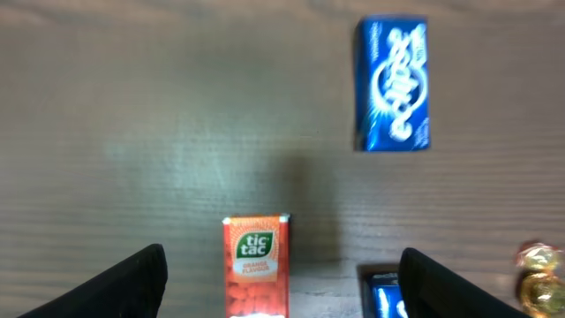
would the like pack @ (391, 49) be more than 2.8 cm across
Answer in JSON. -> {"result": true}
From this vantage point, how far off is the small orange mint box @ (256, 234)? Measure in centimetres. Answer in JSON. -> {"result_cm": 17}
